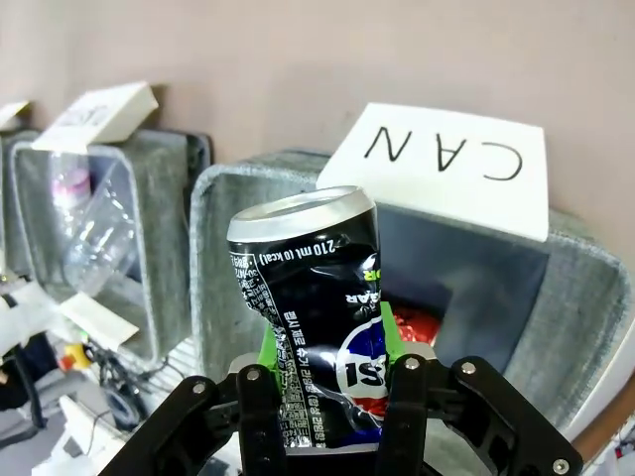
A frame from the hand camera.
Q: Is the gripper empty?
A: No, the gripper is holding something.
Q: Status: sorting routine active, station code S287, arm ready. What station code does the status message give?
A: S287
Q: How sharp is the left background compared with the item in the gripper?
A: The left background looks blurrier than the item in the gripper.
Q: What's the z-distance of the surface at 519,343 from the camera? A rough figure will do.
A: 265 millimeters
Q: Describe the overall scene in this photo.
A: A black gripper with green pads holds a crushed drink can in front of a grey bin with a handwritten label. Another grey bin to the left holds clear plastic bottles, and cables and other clutter lie at the lower left.
